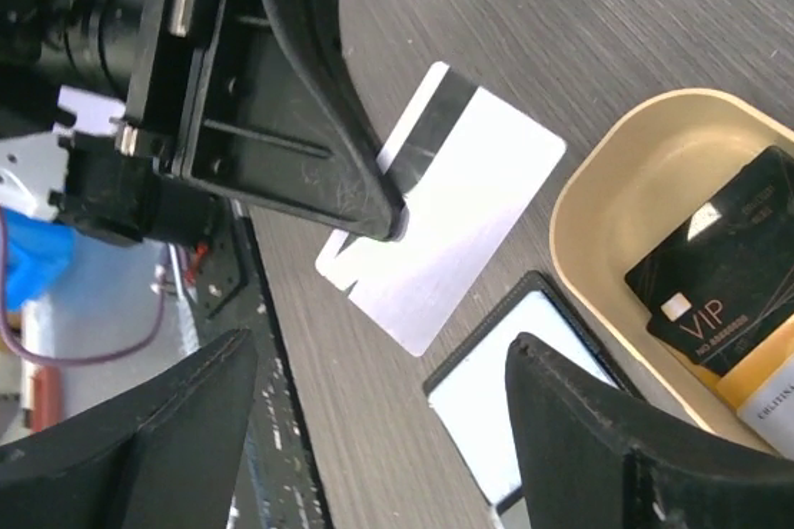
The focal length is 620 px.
- Would you disagree or agree that, from the camera's view, the dark card @ (768, 239) is not on the gripper's right?
- Disagree.
- Suppose the frame gets spun around a half turn. Would the pale grey-white credit card @ (469, 156) then be to the left or right of the dark card @ (768, 239)?
- Right.
- To protect a centred gripper from the tan tray @ (680, 145), on which side should a bumper pad go, left or right?
- Right.
